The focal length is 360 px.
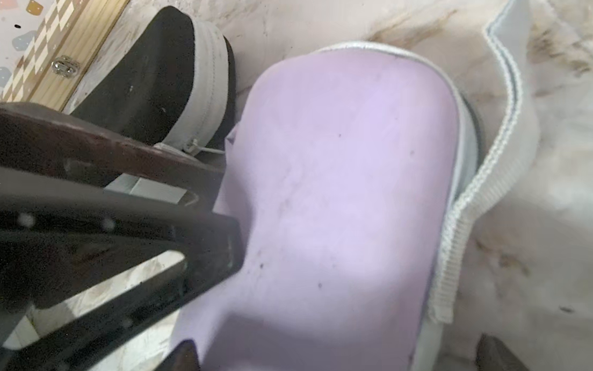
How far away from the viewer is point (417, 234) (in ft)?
0.253

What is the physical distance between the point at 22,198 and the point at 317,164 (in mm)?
63

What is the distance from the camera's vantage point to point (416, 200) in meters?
0.078

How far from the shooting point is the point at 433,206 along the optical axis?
3.05 inches

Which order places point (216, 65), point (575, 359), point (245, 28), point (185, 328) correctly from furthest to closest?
point (245, 28)
point (216, 65)
point (185, 328)
point (575, 359)

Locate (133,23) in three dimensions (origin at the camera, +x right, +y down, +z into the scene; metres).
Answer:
(-0.151, -0.143, 0.350)

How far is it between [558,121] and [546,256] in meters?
0.037

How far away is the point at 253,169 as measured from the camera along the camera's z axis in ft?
0.360

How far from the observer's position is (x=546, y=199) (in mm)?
96

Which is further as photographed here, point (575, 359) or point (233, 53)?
point (233, 53)

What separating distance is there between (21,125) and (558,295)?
0.529ft

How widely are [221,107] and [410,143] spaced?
5.02 inches

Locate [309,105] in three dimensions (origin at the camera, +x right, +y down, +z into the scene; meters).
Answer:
(0.004, -0.022, 0.102)

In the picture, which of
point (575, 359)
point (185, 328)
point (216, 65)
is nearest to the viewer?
point (575, 359)

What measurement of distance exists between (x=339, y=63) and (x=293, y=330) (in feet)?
0.218

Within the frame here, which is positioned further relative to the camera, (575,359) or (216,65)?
(216,65)

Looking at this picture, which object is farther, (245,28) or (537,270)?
(245,28)

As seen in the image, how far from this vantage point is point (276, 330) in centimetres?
9.3

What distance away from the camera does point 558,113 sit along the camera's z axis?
0.098 m

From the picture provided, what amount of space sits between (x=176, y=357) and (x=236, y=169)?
0.161 ft

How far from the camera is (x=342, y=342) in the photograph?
83 millimetres

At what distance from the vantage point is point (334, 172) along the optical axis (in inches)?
3.66

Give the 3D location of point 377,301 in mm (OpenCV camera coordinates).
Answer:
(18, 23, 79)
